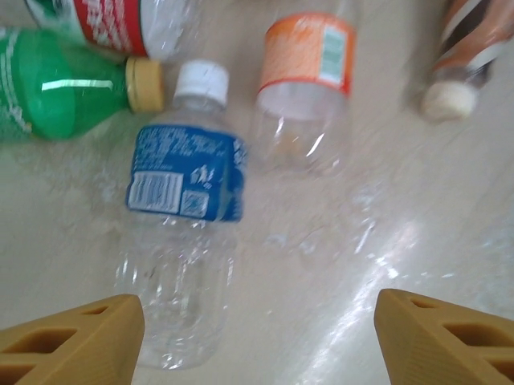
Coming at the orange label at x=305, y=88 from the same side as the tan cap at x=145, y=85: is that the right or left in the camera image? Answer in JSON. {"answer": "left"}
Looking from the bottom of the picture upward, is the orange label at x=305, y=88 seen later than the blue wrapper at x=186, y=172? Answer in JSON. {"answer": "yes"}
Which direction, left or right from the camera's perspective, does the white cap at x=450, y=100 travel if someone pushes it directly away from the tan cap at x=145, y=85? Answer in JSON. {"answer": "right"}
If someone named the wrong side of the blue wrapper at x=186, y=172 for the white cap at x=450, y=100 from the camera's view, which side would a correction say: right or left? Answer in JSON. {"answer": "right"}
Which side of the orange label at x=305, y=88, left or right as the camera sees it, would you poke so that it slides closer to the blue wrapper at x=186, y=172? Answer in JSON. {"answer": "right"}
